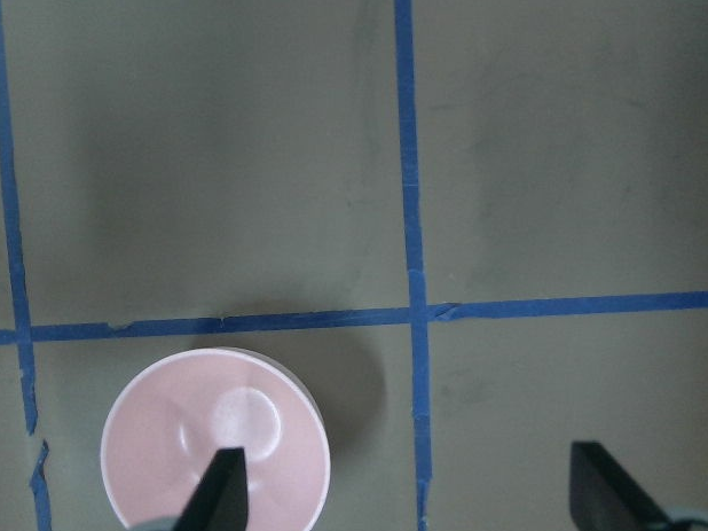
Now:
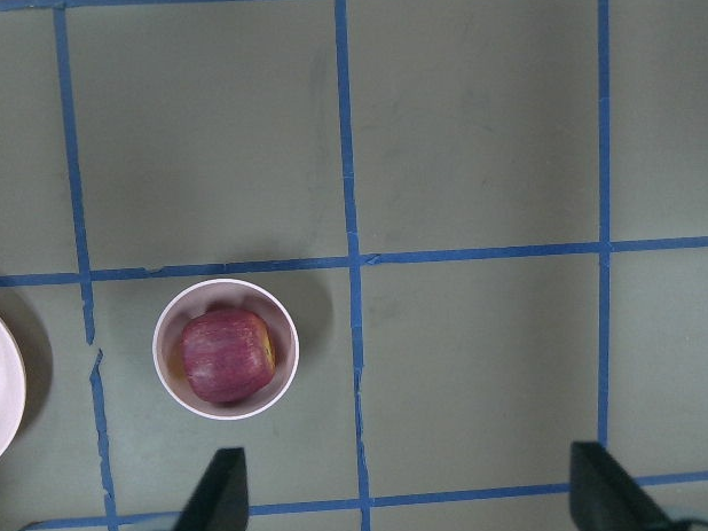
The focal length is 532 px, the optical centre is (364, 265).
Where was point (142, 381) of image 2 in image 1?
[104, 489]
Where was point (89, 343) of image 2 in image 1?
[30, 432]
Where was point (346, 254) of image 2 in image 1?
[406, 303]
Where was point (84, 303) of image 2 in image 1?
[22, 373]
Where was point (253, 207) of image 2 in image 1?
[265, 231]
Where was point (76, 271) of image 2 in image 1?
[11, 326]
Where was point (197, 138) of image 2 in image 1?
[182, 129]
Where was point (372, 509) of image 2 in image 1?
out of view
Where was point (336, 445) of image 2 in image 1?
out of view
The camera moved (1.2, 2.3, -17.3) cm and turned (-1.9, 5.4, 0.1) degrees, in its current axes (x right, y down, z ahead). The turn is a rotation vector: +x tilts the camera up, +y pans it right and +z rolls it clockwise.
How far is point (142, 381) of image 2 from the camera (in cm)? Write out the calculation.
Same point in image 1: (104, 489)
Lens distortion: small
With the camera's turn undone = (104, 489) rotated by (1.9, -5.4, -0.1) degrees = (43, 480)
Parallax in x = 43 - 142 = -99 px
Pixels from centre = 43 - 364 = -321 px
Depth = (focal length * move right - pixels from centre * move ahead) / parallax = (532 * 1.2 - (-321) * (-17.3)) / (-99) = (638.4 - 5553.3) / (-99) = -4914.9 / (-99) = 49.6 cm
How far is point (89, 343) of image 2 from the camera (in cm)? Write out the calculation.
Same point in image 1: (30, 432)
Lens distortion: small
With the camera's turn undone = (30, 432) rotated by (1.9, -5.4, -0.1) degrees = (-40, 424)
Parallax in x = -40 - 89 = -129 px
Pixels from centre = -40 - 364 = -404 px
Depth = (focal length * move right - pixels from centre * move ahead) / parallax = (532 * 1.2 - (-404) * (-17.3)) / (-129) = (638.4 - 6989.2) / (-129) = -6350.8 / (-129) = 49.2 cm
